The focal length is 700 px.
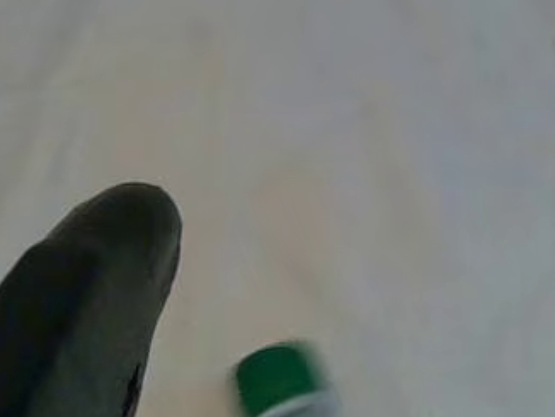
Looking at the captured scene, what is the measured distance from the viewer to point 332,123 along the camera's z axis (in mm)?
347

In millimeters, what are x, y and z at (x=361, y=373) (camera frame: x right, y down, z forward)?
(31, 60, 257)

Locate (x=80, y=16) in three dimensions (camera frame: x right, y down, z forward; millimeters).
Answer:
(-112, -111, 404)

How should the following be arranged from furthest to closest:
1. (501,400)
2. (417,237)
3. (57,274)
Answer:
(417,237) → (501,400) → (57,274)

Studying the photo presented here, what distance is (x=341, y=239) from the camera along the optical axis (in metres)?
0.300

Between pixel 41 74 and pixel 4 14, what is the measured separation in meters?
0.063

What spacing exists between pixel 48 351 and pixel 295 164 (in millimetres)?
268

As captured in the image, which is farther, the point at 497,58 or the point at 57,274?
the point at 497,58

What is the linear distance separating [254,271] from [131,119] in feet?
0.361

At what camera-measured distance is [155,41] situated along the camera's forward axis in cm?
38.9

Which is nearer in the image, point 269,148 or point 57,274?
point 57,274

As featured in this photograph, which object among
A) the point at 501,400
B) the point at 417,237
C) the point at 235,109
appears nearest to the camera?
the point at 501,400

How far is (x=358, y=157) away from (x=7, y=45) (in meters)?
0.203

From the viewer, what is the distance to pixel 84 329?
0.071 meters

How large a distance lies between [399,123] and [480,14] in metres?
0.119

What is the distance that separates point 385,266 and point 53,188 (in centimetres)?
15.0

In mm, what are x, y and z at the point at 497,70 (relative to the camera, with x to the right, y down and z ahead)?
(124, -77, 378)

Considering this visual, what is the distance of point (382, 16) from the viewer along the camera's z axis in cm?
40.9

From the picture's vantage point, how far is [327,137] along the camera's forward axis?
342mm

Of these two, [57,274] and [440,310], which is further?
[440,310]

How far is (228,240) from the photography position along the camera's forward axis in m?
0.299

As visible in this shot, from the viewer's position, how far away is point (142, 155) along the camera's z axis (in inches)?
13.04

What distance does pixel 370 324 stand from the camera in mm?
271
